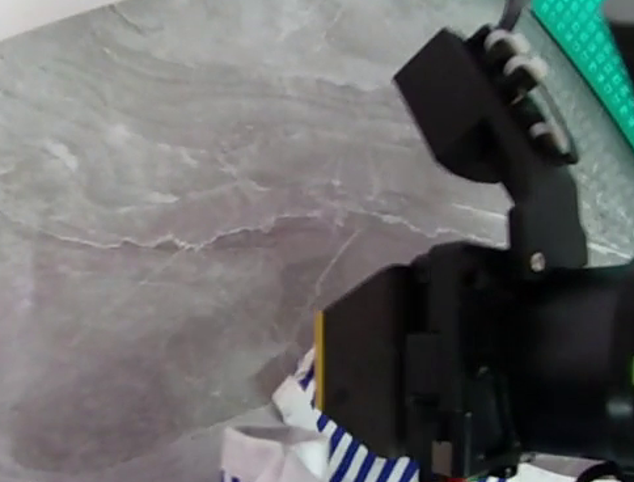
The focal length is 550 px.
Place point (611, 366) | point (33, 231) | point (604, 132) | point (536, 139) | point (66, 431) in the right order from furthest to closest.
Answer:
point (604, 132), point (33, 231), point (66, 431), point (536, 139), point (611, 366)

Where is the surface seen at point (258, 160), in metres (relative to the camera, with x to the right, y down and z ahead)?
(-0.029, -0.041, 0.275)

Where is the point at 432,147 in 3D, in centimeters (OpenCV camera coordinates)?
(3.8, -3.1, 17.8)

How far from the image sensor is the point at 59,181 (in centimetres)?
24.0

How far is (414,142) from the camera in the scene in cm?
31.0

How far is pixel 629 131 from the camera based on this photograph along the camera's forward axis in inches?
14.77

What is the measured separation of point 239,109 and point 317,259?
92mm

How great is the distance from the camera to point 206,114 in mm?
278

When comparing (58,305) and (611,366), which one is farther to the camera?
(58,305)

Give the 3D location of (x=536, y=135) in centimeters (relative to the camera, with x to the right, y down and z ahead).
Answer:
(7.0, -3.5, 16.4)

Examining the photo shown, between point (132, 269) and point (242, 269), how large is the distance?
50 mm

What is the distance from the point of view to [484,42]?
0.179 m

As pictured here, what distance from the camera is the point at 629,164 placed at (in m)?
0.375

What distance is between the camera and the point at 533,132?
16.5cm

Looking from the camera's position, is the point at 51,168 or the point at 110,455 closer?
the point at 110,455

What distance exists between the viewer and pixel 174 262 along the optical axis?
0.790ft

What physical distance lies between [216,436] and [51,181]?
14.1 centimetres

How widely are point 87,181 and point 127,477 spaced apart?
13.7cm

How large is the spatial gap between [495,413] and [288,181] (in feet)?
0.551

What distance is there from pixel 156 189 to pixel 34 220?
0.060 m

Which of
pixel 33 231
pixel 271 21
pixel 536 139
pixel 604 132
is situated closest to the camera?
pixel 536 139

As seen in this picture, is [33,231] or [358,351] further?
[33,231]

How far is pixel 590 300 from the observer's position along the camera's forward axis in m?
0.131
